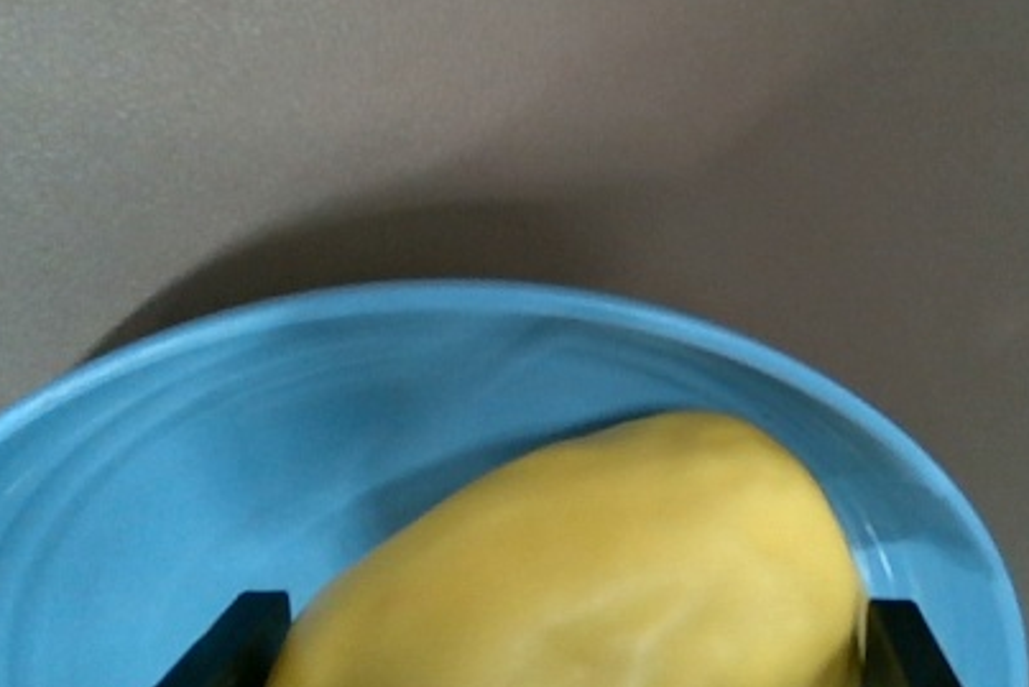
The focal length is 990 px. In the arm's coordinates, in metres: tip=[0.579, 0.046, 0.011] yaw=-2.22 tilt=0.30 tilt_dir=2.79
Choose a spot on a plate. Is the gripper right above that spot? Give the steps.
Plate: pixel (213, 460)
Where the gripper would land: (587, 619)
Error right in the image ~ -0.057 m
Error up in the image ~ 0.031 m
Image right, in the arm's axes = (cos(yaw), sin(yaw)) = (cos(-2.22), sin(-2.22)) = (-0.605, -0.797)
Image up, in the arm's axes = (-sin(yaw), cos(yaw)) = (0.797, -0.605)
Move = error right * image right + error up * image up = -0.057 * (-0.605, -0.797) + 0.031 * (0.797, -0.605) = (0.059, 0.027) m
Goal = tip + move = (0.579, 0.046) + (0.059, 0.027) = (0.638, 0.073) m
Distance to move = sqrt(0.059**2 + 0.027**2) = 0.065 m
Lined up (within 0.02 m)? 0.065 >= 0.02, so no
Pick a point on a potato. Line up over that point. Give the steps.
Potato: pixel (570, 667)
Where the gripper would land: (587, 619)
Error right in the image ~ -0.003 m
Error up in the image ~ 0.020 m, after correcting for the viewing angle (in raw pixels, the point is below the landing spot)
Image right, in the arm's axes = (cos(yaw), sin(yaw)) = (cos(-2.22), sin(-2.22)) = (-0.605, -0.797)
Image up, in the arm's axes = (-sin(yaw), cos(yaw)) = (0.797, -0.605)
Move = error right * image right + error up * image up = -0.003 * (-0.605, -0.797) + 0.020 * (0.797, -0.605) = (0.018, -0.010) m
Goal = tip + move = (0.579, 0.046) + (0.018, -0.010) = (0.597, 0.036) m
Distance to move = sqrt(0.018**2 + (-0.010)**2) = 0.021 m
Lined up to begin with (within 0.02 m)? 0.021 >= 0.02, so no
